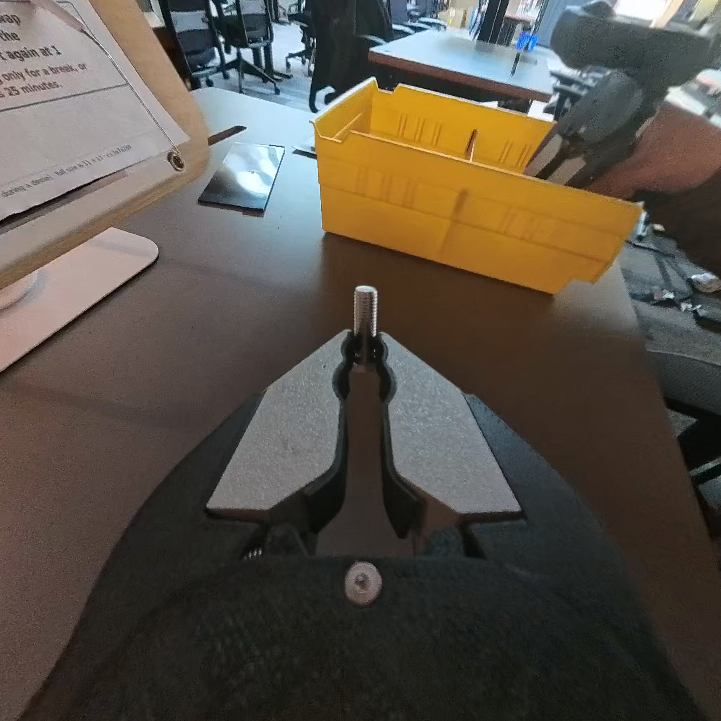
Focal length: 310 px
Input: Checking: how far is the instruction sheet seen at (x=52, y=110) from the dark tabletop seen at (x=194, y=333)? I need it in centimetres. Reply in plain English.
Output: I get 14.1cm.
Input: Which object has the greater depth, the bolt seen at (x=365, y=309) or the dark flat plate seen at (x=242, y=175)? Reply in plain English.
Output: The dark flat plate sits farther back.
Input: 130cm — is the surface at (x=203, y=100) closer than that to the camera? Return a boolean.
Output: true
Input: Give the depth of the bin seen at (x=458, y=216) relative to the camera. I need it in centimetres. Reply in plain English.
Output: I'd estimate 29.3cm.
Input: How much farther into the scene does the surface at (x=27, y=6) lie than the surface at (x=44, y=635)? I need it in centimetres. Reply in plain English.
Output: Close to 3.9cm.
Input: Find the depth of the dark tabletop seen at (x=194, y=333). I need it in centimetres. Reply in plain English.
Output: Looks like 24.5cm.
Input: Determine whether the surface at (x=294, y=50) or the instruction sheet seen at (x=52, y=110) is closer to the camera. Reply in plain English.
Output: The closer one is the instruction sheet seen at (x=52, y=110).
